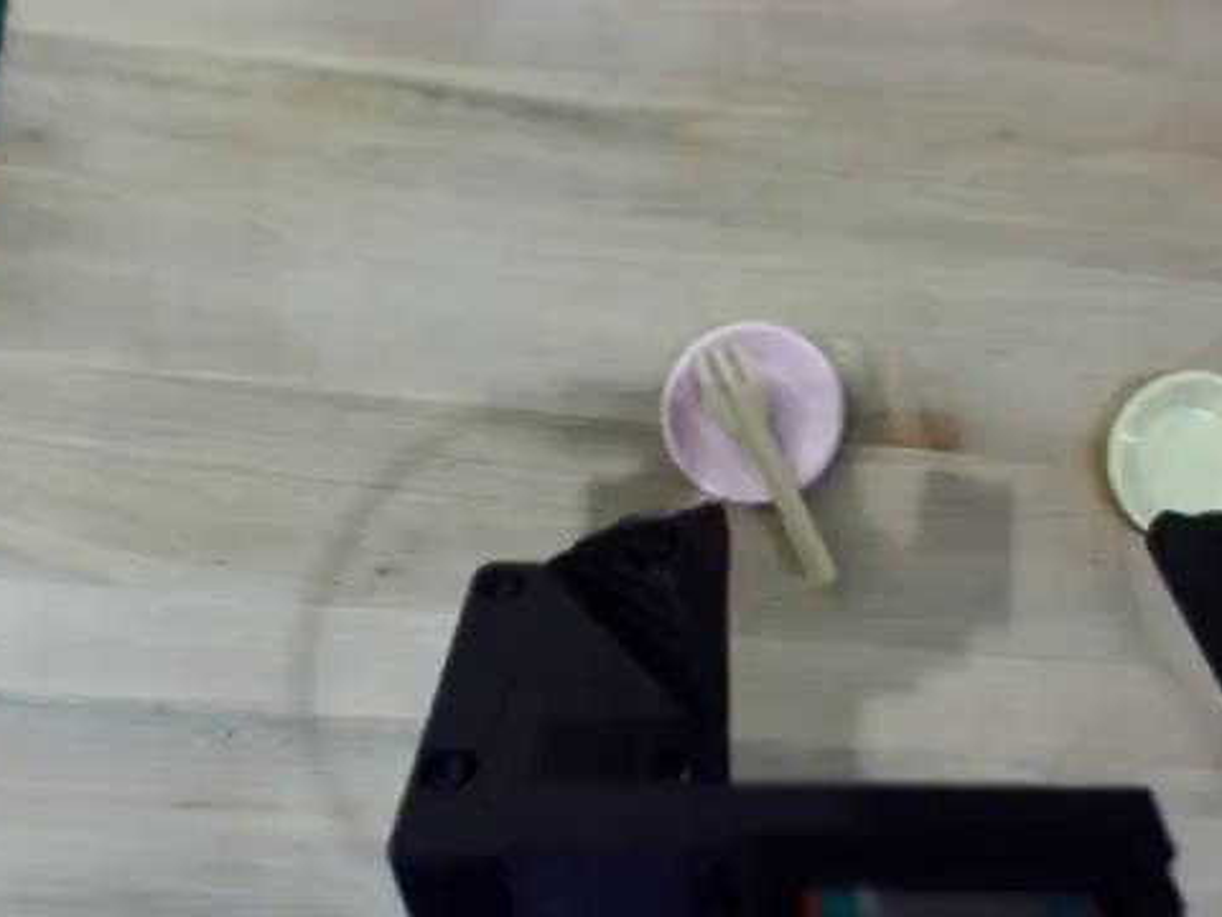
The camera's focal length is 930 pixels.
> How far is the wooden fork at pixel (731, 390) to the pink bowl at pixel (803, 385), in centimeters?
It comes to 3.3cm.
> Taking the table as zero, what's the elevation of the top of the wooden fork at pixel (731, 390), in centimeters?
Its top is 1.6cm up.
